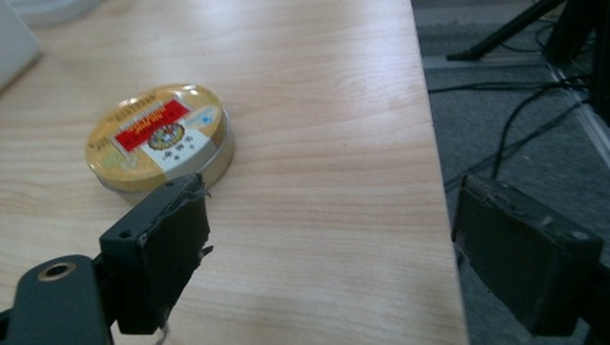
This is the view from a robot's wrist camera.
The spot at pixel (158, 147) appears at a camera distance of 0.14 m.
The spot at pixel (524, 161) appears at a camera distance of 0.88 m.
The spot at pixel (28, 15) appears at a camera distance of 0.32 m.
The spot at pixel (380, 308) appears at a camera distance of 0.11 m.
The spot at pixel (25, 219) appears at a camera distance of 0.16 m.
